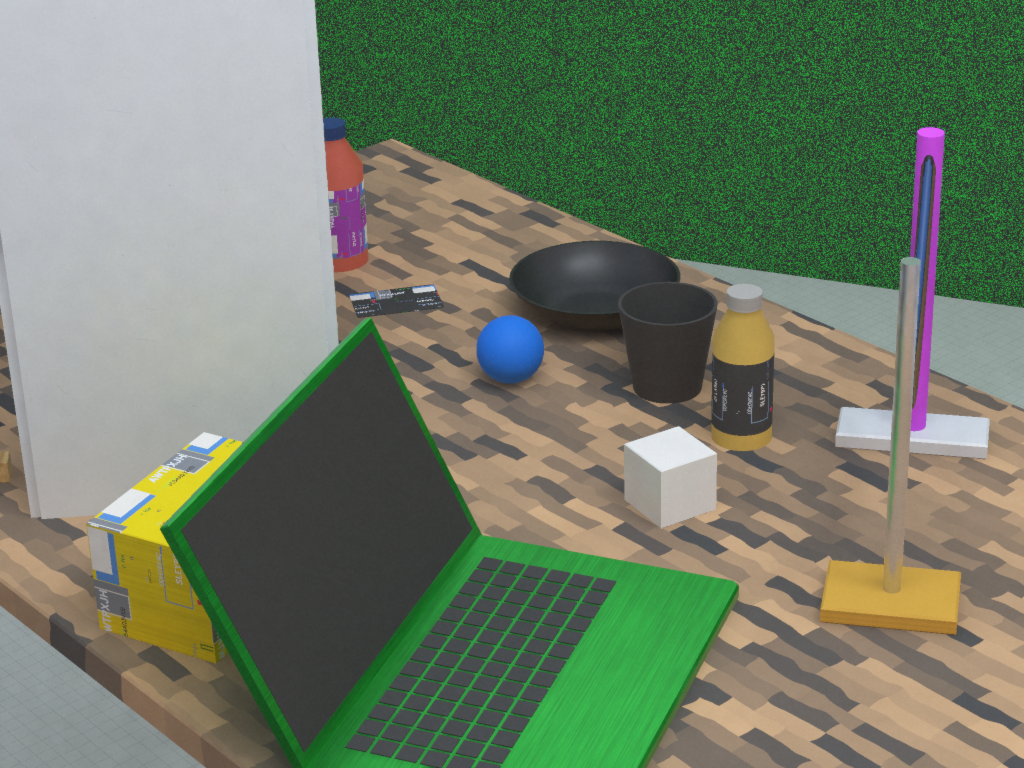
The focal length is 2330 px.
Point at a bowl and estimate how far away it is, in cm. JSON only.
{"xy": [587, 281], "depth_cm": 229.9}
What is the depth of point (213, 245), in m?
1.843
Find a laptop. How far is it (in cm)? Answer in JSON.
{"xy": [424, 599], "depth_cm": 178.8}
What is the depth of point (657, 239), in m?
4.497
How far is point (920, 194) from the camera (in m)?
1.892
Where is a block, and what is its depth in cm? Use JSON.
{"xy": [670, 476], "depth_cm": 188.4}
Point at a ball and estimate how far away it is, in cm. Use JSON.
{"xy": [510, 349], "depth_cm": 209.4}
